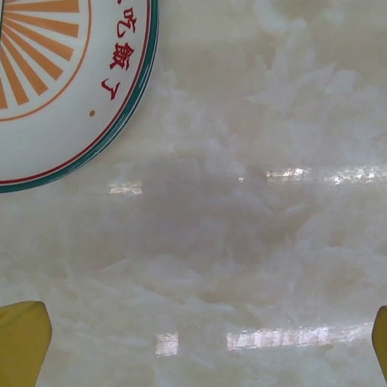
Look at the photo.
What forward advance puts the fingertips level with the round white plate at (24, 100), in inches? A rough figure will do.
5
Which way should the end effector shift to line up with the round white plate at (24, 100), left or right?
left
